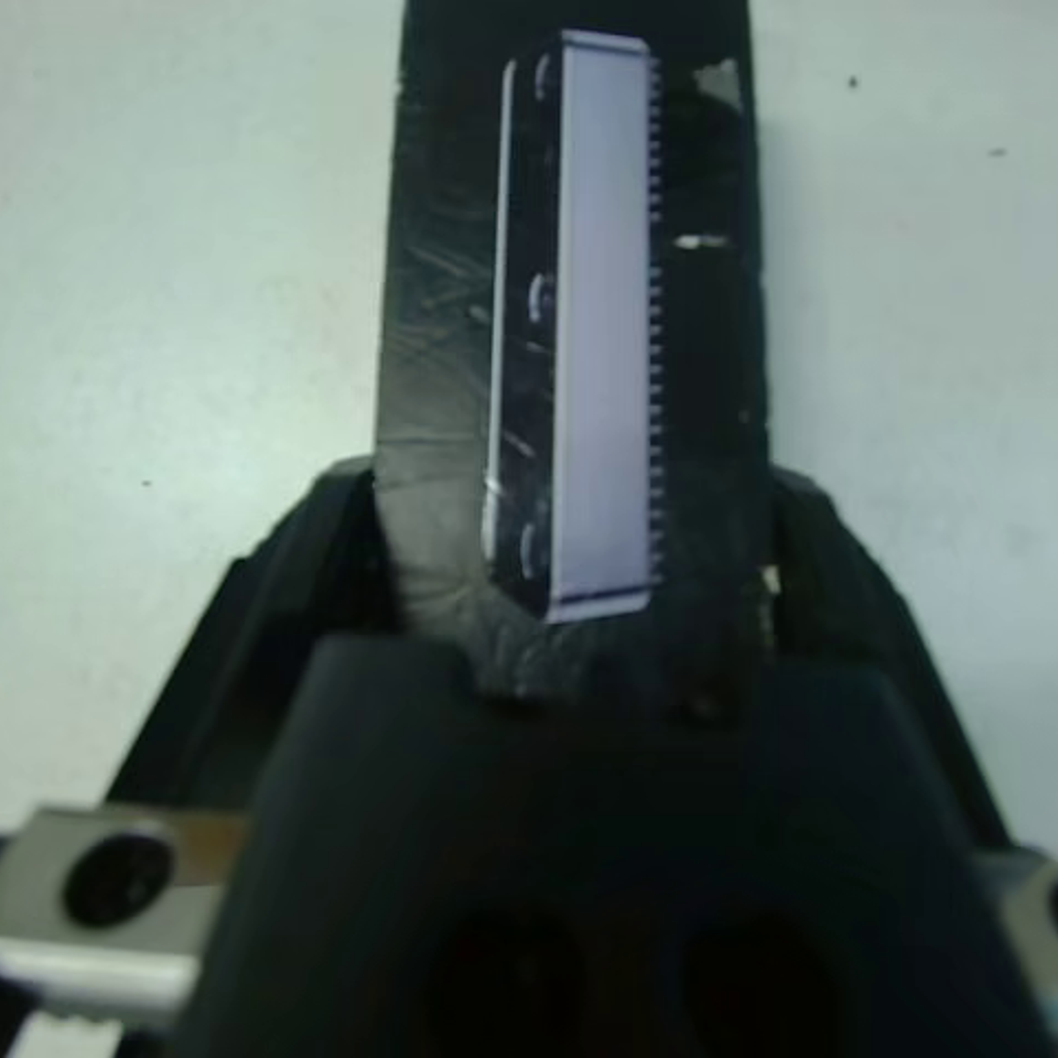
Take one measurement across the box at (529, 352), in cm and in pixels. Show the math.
Physical size ≈ 5.4 cm
Opposite edges: (382, 352), (761, 352)
Size in the image = 761 - 382 = 379 px
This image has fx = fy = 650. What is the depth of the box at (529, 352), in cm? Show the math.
Distance = focal length * physical size / size in the image = 650 * 5.4 / 379 = 9.3 cm
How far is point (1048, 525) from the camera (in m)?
0.12
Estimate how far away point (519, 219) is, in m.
0.10
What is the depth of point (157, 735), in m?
0.07
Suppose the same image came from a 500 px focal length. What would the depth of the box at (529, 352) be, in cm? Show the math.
Distance = focal length * physical size / size in the image = 500 * 5.4 / 379 = 7.1 cm
